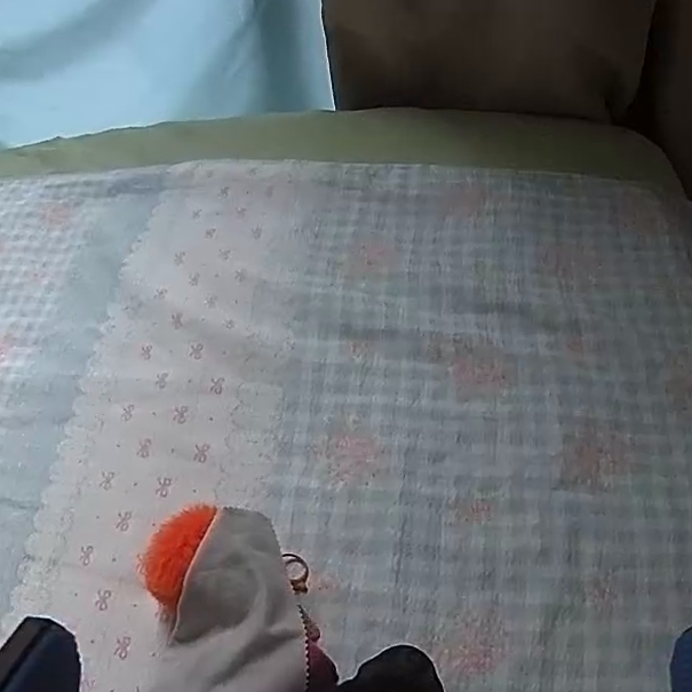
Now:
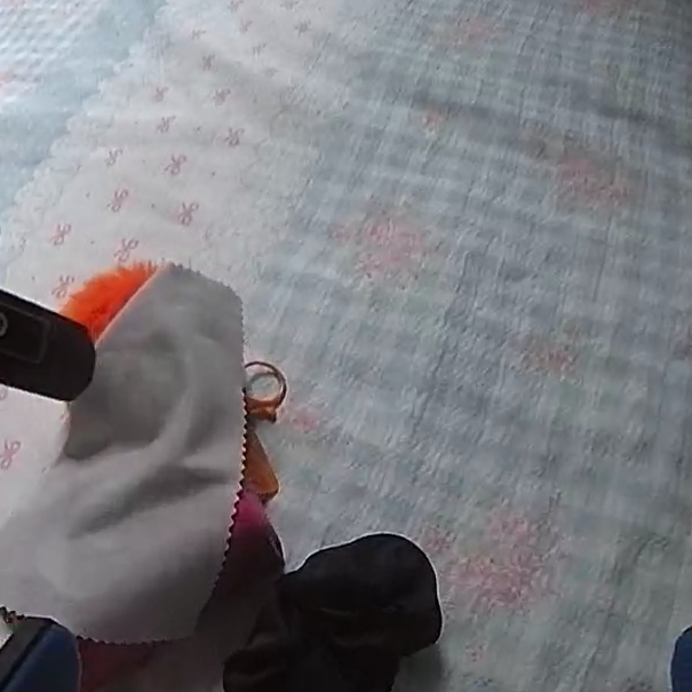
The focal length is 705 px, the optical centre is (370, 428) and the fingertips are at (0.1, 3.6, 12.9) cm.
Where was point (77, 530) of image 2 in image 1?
[207, 686]
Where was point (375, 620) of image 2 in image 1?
out of view
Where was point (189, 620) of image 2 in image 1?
out of view
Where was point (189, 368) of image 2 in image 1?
[257, 573]
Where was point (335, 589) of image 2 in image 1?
[379, 682]
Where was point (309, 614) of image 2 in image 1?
out of view
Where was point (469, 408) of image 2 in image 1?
[428, 556]
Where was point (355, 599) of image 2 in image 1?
[392, 686]
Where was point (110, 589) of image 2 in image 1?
out of view
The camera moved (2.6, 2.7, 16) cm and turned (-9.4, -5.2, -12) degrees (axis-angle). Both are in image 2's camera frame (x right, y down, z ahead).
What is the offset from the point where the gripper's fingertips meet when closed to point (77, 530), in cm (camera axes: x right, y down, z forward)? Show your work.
In image 1: (207, 686)
Lens distortion: significant, but it mostly cancels in the depth
Without the rotation = (207, 686) rotated by (9.4, 5.2, 12) degrees = (243, 528)
Parallax in x = 243 − 77 = 166 px
Pixels from centre = 243 − 370 = -127 px
Depth = (focal length × move right − pixels from centre × move ahead) ÷ parallax = (705 × 2.6 − (-127) × 16) ÷ 166 = (1833 − (-2032)) ÷ 166 = 3865 ÷ 166 = 23.3 cm
Right of the camera ≈ -10.4 cm
Down from the camera ≈ 3.6 cm
Offset = (right, down, depth) − fingertips = (-10.4, 3.6, 23.3) − (0.1, 3.6, 12.9) = (-10.5, 0.0, 10.4) cm
Between the fingers? no
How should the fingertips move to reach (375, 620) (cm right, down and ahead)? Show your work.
In image 1: out of view, so can't triangulate
Depth ≈ 21.7 cm
Right of the camera ≈ 0.2 cm
Down from the camera ≈ 6.1 cm
Offset = (right, down, depth) − fingertips = (0.2, 6.1, 21.7) − (0.1, 3.6, 12.9) = (0.1, 2.5, 8.8) cm
Between the fingers? no
